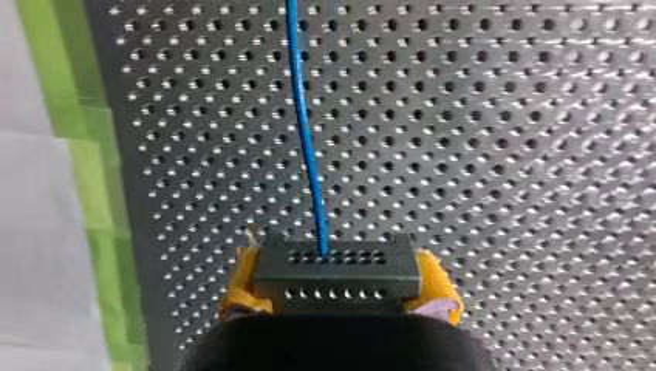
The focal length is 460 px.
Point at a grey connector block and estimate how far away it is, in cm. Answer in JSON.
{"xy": [356, 282], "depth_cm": 11.4}
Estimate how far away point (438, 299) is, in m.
0.12
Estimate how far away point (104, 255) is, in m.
0.42
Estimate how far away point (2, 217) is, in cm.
41.8
